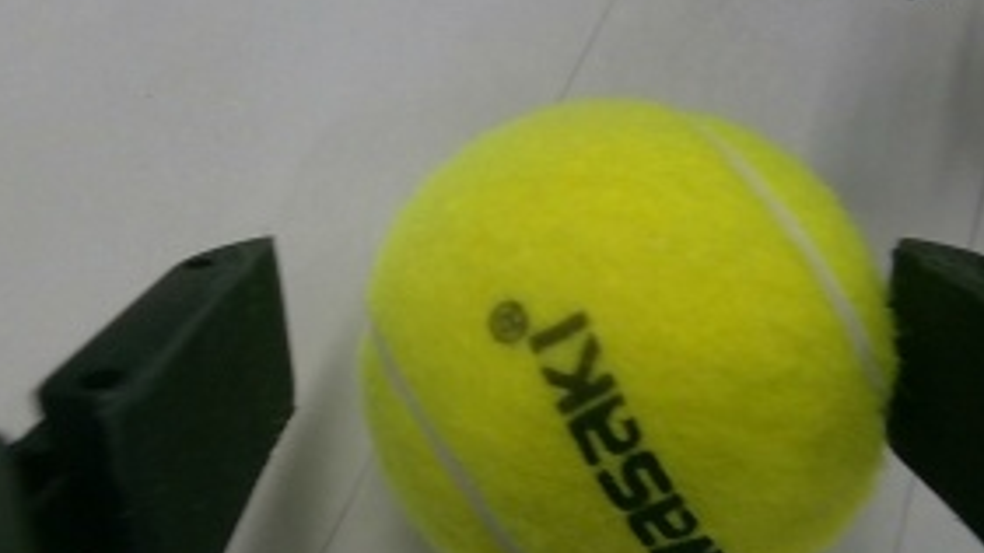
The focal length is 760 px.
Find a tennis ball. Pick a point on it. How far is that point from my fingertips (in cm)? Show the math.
Where the fingertips would meet: pixel (565, 317), depth ≈ 10.8 cm
Tennis ball: pixel (628, 344), depth ≈ 8.0 cm
Forward = object depth - fingertip depth = 8.0 - 10.8 = -2.8 cm
Right of the fingertips ≈ 0.5 cm
Down from the fingertips ≈ 0.4 cm
Total distance = √(forward² + right² + down²) = √((-2.8)² + 0.5² + 0.4²) = 2.9 cm
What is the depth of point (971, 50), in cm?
18.4
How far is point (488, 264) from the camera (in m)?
0.08
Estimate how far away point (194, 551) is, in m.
0.07
